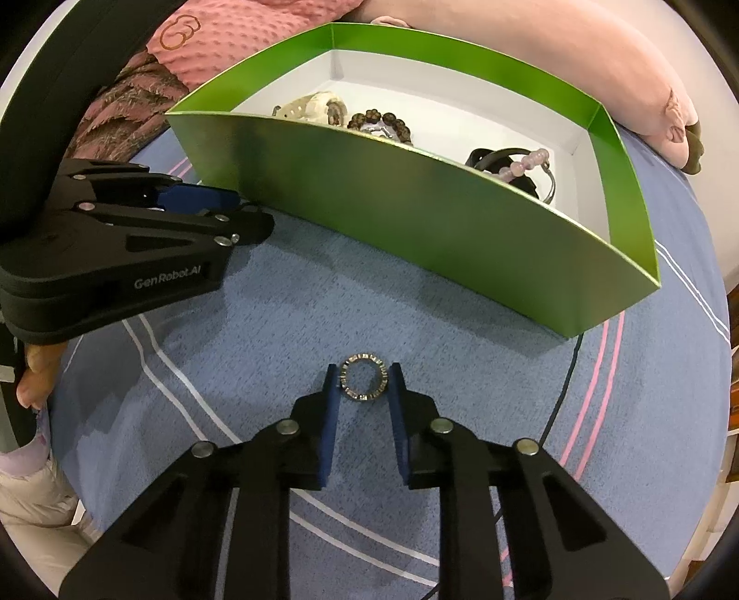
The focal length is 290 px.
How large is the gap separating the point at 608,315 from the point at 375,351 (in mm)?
121

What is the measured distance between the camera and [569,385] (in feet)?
0.407

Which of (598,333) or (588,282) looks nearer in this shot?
(588,282)

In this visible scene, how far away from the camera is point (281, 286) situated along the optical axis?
14.8 centimetres

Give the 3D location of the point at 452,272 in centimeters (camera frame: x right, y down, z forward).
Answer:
(4.5, -1.5, 14.1)

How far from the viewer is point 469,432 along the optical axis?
73 millimetres

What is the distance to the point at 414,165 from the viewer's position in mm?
92

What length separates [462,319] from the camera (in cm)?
14.0

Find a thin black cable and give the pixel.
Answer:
(562, 392)

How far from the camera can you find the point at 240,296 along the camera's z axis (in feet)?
0.478

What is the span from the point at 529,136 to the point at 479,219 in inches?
7.87

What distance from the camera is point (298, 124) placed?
0.095 meters

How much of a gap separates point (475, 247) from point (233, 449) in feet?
0.389

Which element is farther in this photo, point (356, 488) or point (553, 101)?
point (553, 101)

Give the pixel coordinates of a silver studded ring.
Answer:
[363,383]

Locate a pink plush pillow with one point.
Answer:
[554, 51]

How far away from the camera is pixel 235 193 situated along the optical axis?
15.7 cm

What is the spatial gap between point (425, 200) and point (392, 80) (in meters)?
0.218

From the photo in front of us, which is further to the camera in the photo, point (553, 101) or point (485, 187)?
point (553, 101)

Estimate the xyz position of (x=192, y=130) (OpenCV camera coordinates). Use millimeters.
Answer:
(-99, -98, 119)
